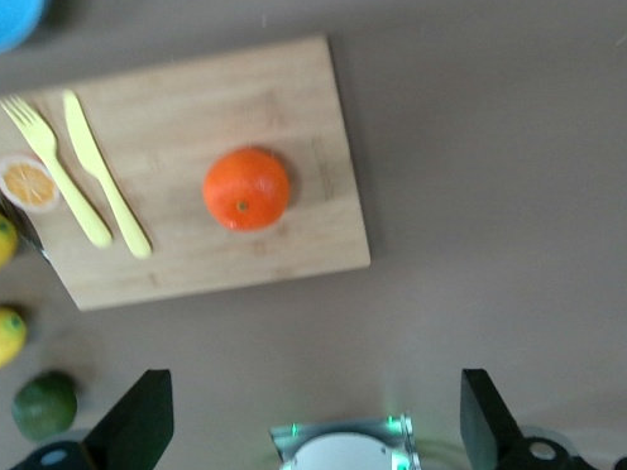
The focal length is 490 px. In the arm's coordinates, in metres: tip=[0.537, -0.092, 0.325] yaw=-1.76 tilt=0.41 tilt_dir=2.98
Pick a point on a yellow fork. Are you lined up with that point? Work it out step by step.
Yellow fork: pixel (47, 158)
Going straight down, the gripper lands at: (332, 100)
Error right in the picture ≈ -0.261 m
Error up in the picture ≈ -0.046 m
Picture right, in the arm's axes = (cos(yaw), sin(yaw)) = (cos(-1.76), sin(-1.76)) = (-0.188, -0.982)
Picture up, in the arm's axes = (-sin(yaw), cos(yaw)) = (0.982, -0.188)
Move = error right × picture right + error up × picture up = -0.261 × (-0.188, -0.982) + (-0.046) × (0.982, -0.188) = (0.004, 0.265) m
Goal = tip + move = (0.537, -0.092) + (0.004, 0.265) = (0.541, 0.173) m
Distance to move = √(0.004² + 0.265²) = 0.265 m
Lined up (within 0.02 m)? 0.265 ≥ 0.02, so no
